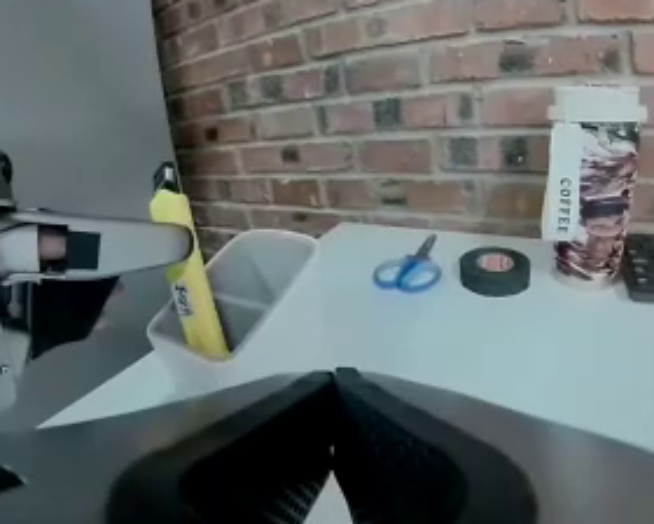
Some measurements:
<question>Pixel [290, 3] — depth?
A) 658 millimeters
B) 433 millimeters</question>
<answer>B)</answer>
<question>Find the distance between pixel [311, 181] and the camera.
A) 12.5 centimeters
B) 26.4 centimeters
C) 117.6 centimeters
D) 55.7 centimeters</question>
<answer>D)</answer>
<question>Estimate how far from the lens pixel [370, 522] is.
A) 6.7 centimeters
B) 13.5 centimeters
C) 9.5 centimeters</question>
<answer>C)</answer>
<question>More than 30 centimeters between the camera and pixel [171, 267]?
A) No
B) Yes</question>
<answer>A)</answer>
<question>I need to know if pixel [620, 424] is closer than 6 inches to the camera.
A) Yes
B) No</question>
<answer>B)</answer>
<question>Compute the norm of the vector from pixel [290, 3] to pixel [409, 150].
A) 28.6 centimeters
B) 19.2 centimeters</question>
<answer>A)</answer>
